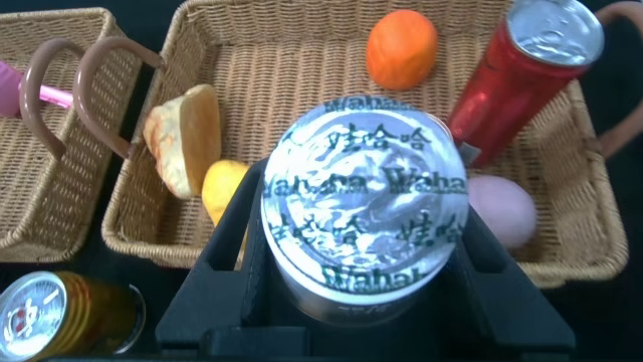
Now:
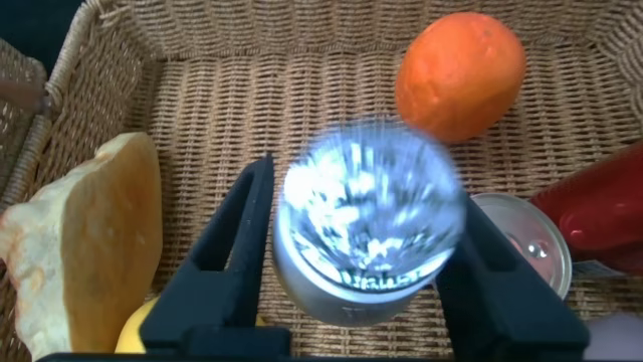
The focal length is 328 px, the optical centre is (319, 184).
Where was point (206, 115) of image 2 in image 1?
[248, 78]
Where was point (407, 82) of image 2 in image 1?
[369, 51]
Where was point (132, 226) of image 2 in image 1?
[207, 131]
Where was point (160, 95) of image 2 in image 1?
[217, 66]
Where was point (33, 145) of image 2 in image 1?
[155, 84]
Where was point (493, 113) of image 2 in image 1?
[418, 67]
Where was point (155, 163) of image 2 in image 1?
[216, 105]
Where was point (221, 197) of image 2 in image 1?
[256, 125]
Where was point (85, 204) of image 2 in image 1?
[188, 111]
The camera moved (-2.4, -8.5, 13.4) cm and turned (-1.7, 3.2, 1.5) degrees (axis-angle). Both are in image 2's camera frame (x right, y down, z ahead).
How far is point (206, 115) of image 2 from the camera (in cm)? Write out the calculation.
Same point in image 1: (248, 78)
Lens distortion: small
Corrected for the turn = (248, 78) rotated by (1.7, -3.2, -1.5) degrees = (225, 68)
Shift in y = 68 − 115 = -47 px
Pixels from centre = 68 − 184 = -116 px
Depth = (focal length × move down − pixels from centre × move ahead) / shift = (328 × (-8.5) − (-116) × 13.4) / (-47) = (-2788 − (-1554.4)) / (-47) = -1233.6 / (-47) = 26.2 cm
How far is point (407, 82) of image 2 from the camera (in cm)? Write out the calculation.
Same point in image 1: (369, 51)
Lens distortion: small
Corrected for the turn = (369, 51) rotated by (1.7, -3.2, -1.5) degrees = (347, 39)
Shift in x = 347 − 407 = -60 px
Pixels from centre = 347 − 319 = 28 px
Depth = (focal length × move right − pixels from centre × move ahead) / shift = (328 × (-2.4) − 28 × 13.4) / (-60) = (-787.2 − 375.2) / (-60) = -1162.4 / (-60) = 19.4 cm
